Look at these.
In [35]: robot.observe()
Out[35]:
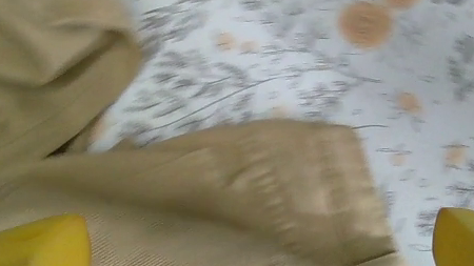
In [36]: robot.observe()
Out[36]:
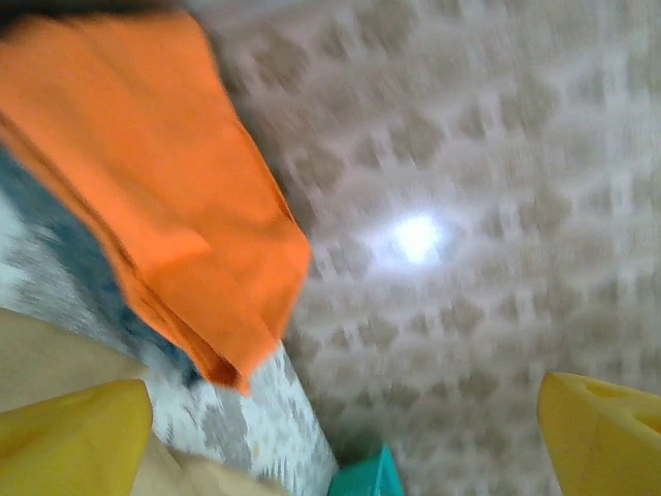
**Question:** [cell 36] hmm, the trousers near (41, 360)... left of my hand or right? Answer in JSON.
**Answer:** {"answer": "left"}

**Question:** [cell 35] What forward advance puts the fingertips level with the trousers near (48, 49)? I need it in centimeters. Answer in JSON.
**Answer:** {"answer_cm": 19.6}

